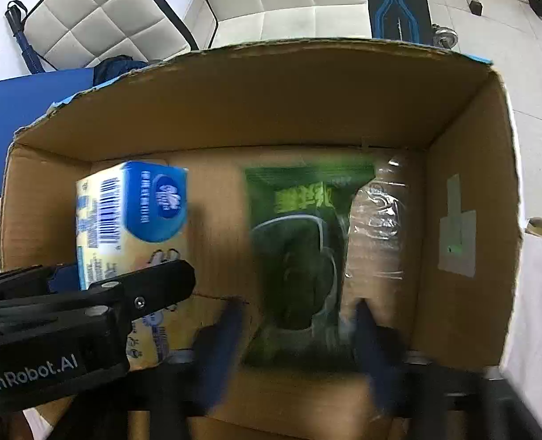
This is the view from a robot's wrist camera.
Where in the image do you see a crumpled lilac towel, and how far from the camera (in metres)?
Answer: not in the image
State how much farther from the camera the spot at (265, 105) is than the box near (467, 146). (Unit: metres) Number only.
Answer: 0.028
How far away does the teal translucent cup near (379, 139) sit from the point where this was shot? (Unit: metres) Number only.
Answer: not in the image
